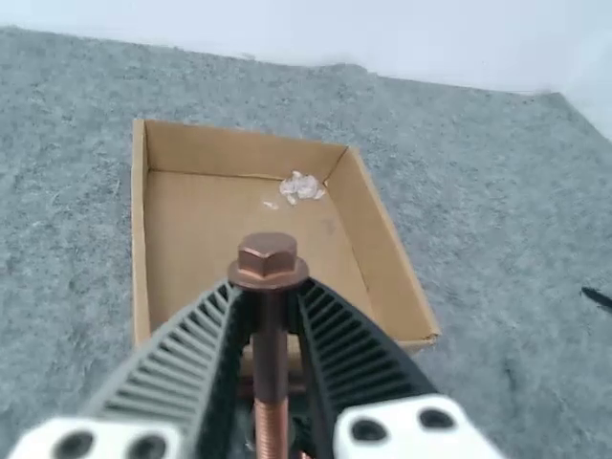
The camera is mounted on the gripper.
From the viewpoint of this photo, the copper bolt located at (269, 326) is 12.0 centimeters away.
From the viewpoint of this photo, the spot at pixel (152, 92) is 41.8 centimeters away.
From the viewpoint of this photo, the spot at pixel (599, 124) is 70.0 centimeters away.
